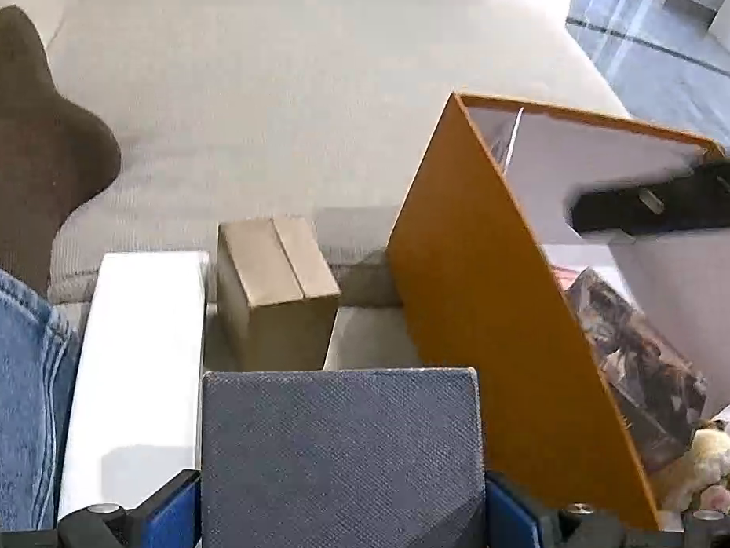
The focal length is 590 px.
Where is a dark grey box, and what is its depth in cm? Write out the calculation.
Position in the image: (339, 494)
Endpoints: (200, 511), (484, 505)
Size in pixels = √((484 - 200)² + (511 - 505)²) = 284 px
Actual size ≈ 6.0 cm
Depth = focal length · actual size / size in pixels = 590 · 6.0 / 284 = 12.5 cm
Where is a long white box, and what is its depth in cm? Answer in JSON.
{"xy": [139, 367], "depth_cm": 25.2}
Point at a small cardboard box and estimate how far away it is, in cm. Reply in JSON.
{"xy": [276, 289], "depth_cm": 25.3}
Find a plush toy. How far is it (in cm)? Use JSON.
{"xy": [728, 462], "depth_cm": 21.9}
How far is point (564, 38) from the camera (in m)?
0.623
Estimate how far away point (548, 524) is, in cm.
9.8
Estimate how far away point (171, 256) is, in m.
0.289
